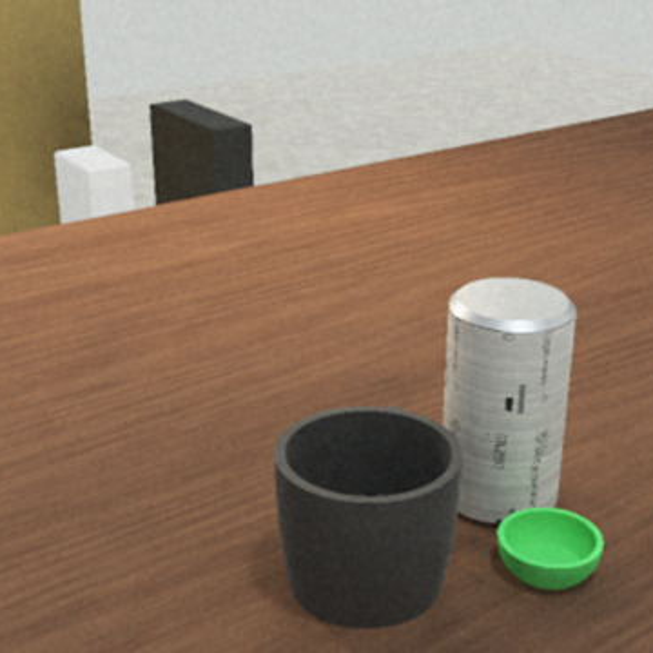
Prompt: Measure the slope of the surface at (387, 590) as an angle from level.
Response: 83 deg

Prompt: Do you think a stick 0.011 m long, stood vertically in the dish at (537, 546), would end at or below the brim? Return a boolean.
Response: true

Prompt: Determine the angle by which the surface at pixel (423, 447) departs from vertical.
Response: 1 deg

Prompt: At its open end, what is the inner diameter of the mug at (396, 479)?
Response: 0.080 m

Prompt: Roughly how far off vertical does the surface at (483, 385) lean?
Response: 0 deg

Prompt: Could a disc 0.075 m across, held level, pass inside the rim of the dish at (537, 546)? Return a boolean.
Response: false

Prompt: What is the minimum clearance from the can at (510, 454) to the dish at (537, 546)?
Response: 0.008 m

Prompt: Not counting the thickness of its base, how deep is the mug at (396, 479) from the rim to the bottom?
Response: 0.072 m

